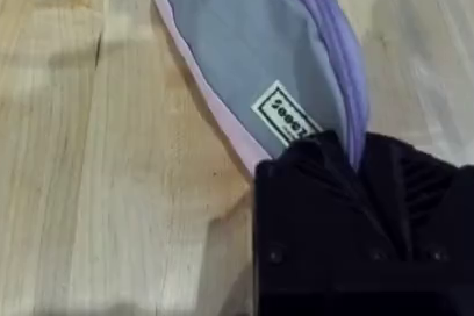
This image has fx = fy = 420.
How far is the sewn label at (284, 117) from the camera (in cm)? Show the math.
Real span ≈ 1.9 cm
Endpoints: (271, 130), (299, 105)
Span in the image = sqrt((299 - 271)^2 + (130 - 105)^2) = 38 px
Depth = focal length * real span / span in the image = 420 * 1.9 / 38 = 21.0 cm
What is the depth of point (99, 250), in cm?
22.2
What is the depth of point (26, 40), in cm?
27.6
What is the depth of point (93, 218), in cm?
22.9
